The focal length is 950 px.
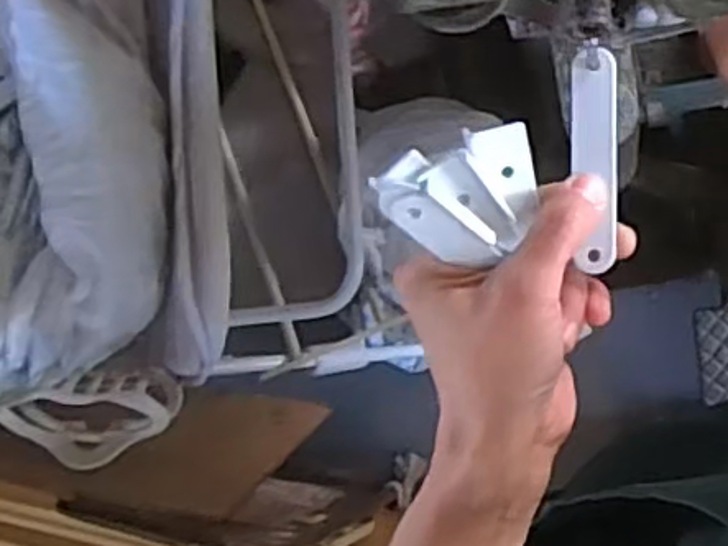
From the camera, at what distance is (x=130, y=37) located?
0.703m

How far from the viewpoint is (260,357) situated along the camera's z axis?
1195 millimetres

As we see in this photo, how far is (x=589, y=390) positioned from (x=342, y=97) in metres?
0.709

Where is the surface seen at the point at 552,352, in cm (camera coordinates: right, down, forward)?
(7.2, 3.0, 34.6)

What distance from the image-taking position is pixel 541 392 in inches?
13.54

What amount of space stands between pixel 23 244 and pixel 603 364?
0.832 meters

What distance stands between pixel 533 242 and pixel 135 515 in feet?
2.223

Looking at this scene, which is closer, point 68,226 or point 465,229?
point 465,229

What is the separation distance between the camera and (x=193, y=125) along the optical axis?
1.977ft

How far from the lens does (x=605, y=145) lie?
1.193 ft

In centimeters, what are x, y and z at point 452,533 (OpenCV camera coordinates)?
(3.5, 9.6, 35.0)

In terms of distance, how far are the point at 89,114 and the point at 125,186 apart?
49 mm

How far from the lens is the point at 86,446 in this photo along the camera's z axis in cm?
70.8

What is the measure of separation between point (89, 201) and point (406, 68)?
0.877m

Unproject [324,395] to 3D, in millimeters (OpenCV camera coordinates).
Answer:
(-39, 156, 1240)

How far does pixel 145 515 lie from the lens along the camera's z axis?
0.929 m

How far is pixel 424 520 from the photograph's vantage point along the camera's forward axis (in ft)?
1.164

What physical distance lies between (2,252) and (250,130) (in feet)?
2.039

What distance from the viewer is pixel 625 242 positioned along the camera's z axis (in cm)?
36.2
